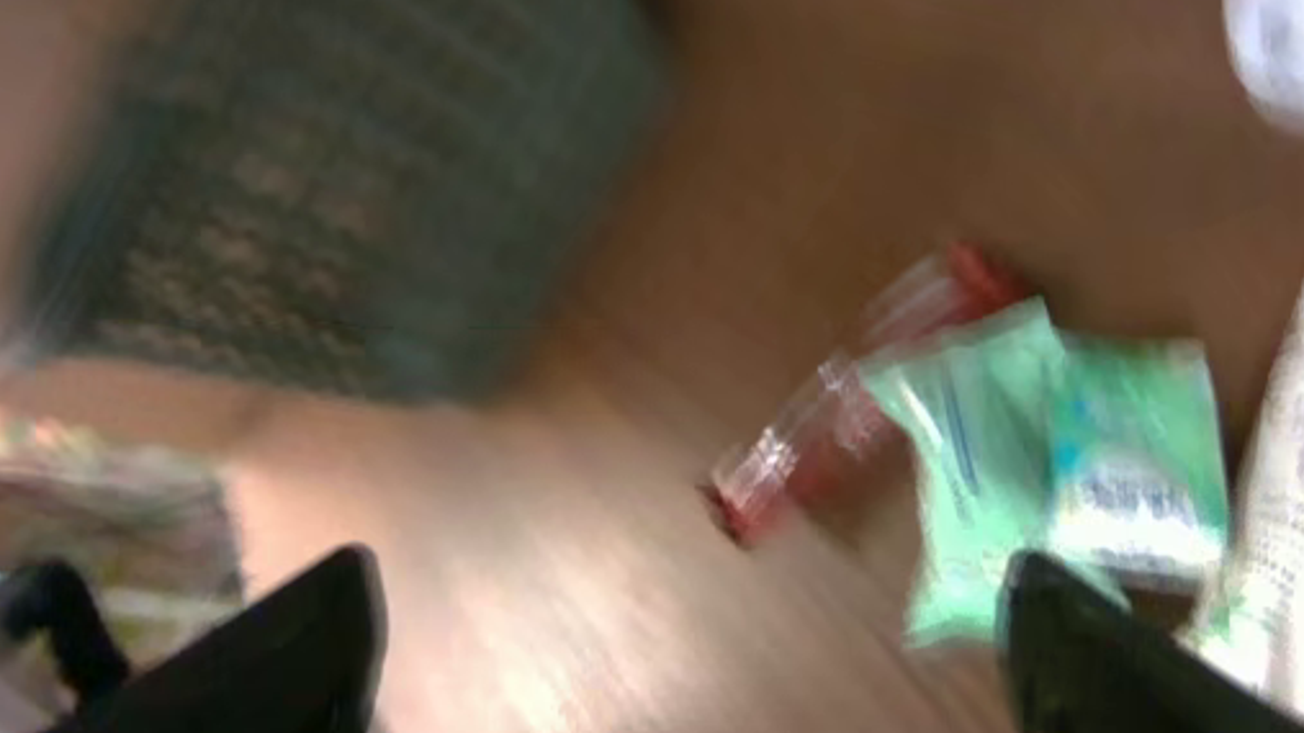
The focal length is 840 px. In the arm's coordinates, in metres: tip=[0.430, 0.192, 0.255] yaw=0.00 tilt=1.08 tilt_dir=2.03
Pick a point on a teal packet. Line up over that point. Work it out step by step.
Teal packet: pixel (1138, 523)
Where the gripper would land: (1195, 682)
Error right in the picture ~ 0.004 m
Error up in the picture ~ 0.043 m
Picture right, in the arm's axes = (cos(yaw), sin(yaw)) = (cos(0.00), sin(0.00)) = (1.000, 0.000)
Picture up, in the arm's axes = (-sin(yaw), cos(yaw)) = (0.000, 1.000)
Move = error right * picture right + error up * picture up = 0.004 * (1.000, 0.000) + 0.043 * (0.000, 1.000) = (0.004, 0.043) m
New position = tip + move = (0.430, 0.192) + (0.004, 0.043) = (0.434, 0.235) m
Distance to move = sqrt(0.004**2 + 0.043**2) = 0.043 m
Lined up before the move (within 0.02 m)? 0.043 >= 0.02, so no
